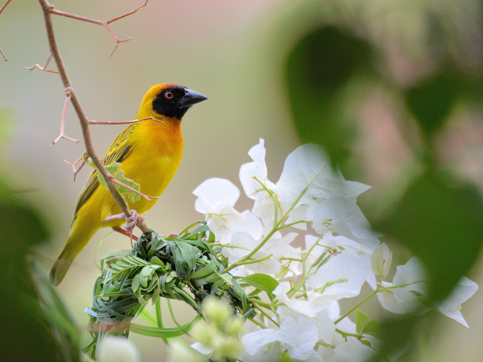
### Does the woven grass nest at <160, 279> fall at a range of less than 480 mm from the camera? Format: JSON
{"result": true}

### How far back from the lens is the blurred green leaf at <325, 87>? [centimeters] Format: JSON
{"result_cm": 20.1}

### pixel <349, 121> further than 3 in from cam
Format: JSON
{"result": true}

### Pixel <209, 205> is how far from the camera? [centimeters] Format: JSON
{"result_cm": 32.9}

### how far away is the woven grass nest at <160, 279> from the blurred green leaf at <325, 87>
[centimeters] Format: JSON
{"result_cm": 15.1}

